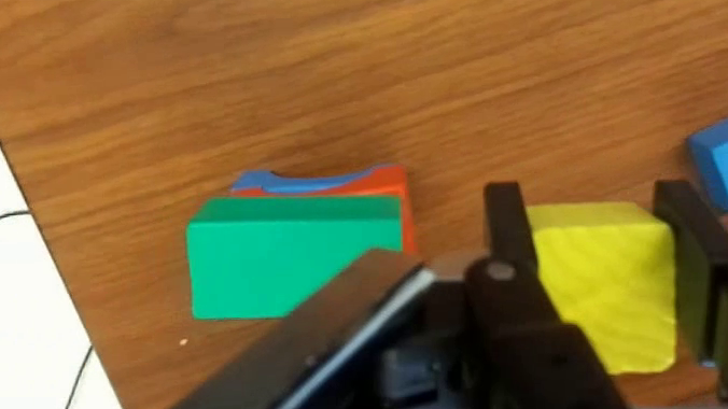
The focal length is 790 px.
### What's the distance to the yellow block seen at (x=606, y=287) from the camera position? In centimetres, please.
approximately 15 centimetres

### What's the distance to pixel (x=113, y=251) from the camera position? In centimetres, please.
approximately 33 centimetres

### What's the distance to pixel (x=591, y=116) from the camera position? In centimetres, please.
approximately 30 centimetres

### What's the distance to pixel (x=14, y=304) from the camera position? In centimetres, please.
approximately 115 centimetres

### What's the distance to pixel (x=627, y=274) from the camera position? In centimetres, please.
approximately 15 centimetres

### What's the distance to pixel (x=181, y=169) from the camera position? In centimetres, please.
approximately 32 centimetres

